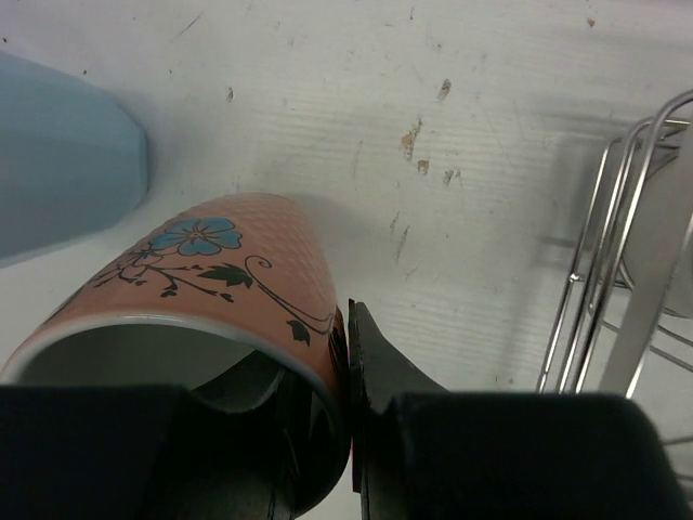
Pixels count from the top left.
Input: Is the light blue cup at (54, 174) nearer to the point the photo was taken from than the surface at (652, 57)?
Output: yes
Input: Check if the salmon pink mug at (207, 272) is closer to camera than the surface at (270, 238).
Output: yes
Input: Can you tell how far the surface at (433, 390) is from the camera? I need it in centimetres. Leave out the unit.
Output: 7.6
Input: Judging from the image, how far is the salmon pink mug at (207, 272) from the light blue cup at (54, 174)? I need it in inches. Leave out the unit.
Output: 3.7
